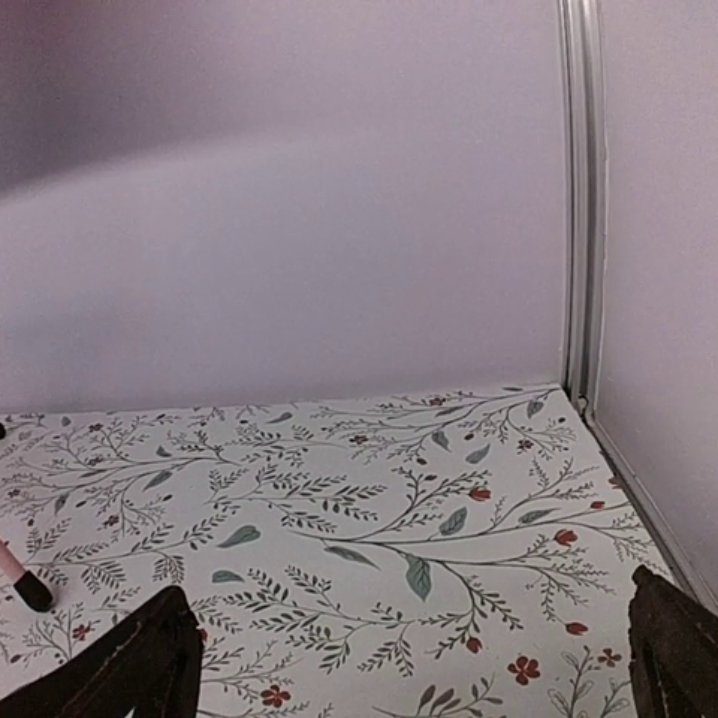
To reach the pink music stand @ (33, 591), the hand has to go left.
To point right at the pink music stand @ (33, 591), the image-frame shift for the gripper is down.
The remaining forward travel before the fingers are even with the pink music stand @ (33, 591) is 10 centimeters.
